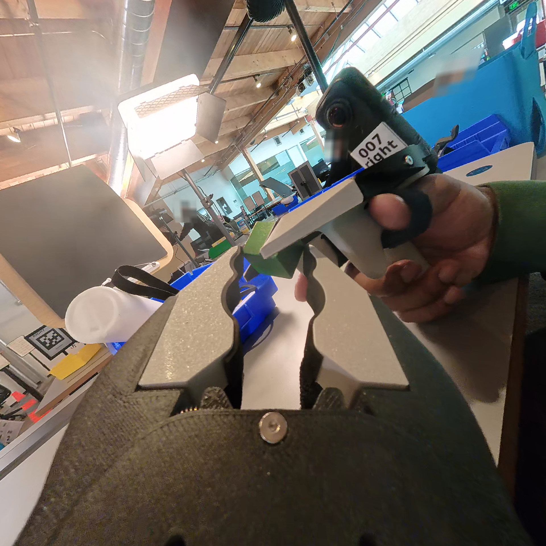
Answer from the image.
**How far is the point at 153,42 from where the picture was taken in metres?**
around 2.37 metres

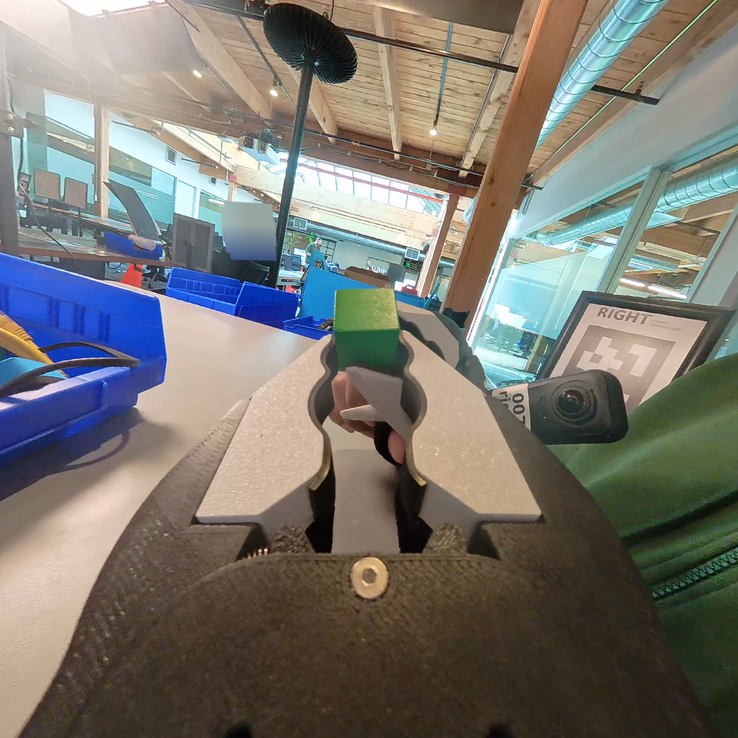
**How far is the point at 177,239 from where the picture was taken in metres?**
around 1.93 metres

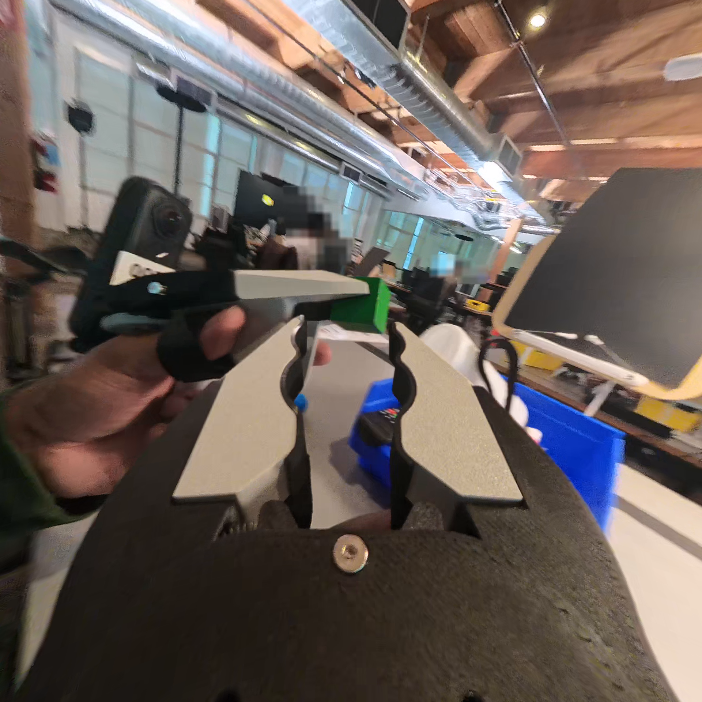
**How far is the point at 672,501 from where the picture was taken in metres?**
around 0.47 metres

